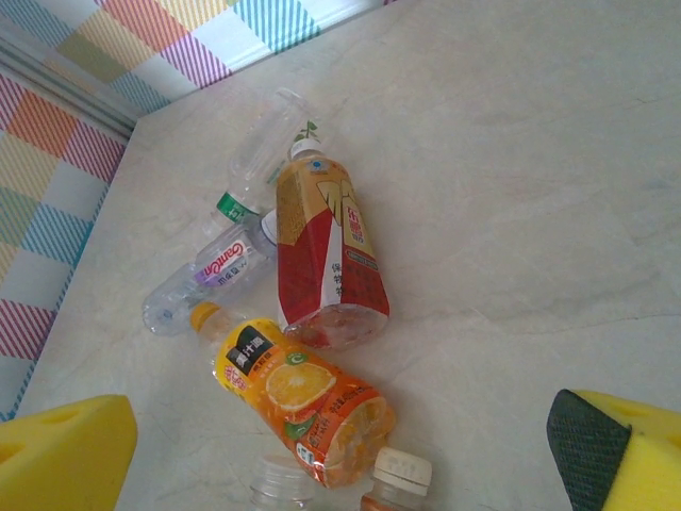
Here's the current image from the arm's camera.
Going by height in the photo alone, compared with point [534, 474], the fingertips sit higher.
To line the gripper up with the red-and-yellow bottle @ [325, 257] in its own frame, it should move 0.009 meters left and 0.050 meters down.
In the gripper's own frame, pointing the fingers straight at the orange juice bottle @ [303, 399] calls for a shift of 0.021 meters left and 0.115 meters down.
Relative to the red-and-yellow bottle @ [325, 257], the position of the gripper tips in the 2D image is lower.
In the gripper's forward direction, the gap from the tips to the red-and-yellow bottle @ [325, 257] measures 0.181 meters.
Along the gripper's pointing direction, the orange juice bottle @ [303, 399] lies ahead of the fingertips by 0.119 meters.
